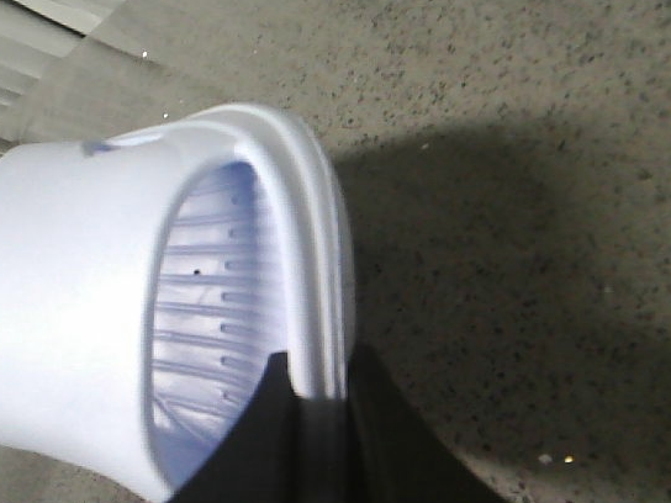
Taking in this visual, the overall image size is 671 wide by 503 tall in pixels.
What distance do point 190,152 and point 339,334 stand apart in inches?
2.15

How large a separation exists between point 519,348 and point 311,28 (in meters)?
0.227

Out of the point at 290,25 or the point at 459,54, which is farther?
the point at 290,25

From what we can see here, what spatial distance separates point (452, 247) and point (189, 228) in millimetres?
97

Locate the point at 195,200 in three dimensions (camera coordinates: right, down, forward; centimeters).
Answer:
(-3.4, -1.3, 14.7)

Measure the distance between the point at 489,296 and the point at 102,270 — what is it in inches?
4.66

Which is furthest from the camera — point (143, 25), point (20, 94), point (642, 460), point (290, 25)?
point (20, 94)

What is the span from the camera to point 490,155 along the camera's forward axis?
20.7 cm

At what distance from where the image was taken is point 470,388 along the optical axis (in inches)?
7.41

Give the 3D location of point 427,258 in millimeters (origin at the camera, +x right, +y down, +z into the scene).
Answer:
(33, 2, 217)

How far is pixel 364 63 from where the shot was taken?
0.282 metres

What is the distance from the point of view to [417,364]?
0.208 m

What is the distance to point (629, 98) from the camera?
0.568 feet

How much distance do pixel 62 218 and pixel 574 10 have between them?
0.550 feet

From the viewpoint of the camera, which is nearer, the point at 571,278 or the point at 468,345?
the point at 571,278

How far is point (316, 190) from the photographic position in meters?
0.108

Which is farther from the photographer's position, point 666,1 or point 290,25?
point 290,25

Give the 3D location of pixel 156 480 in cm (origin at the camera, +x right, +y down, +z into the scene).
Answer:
(-3.5, 4.5, 12.1)

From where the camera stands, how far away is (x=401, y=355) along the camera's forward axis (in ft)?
0.703

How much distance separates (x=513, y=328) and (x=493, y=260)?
0.024 m

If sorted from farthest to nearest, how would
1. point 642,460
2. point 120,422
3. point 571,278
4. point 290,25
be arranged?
point 290,25 > point 571,278 > point 642,460 > point 120,422

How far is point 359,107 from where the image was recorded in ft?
0.905

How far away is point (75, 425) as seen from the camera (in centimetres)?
12.5
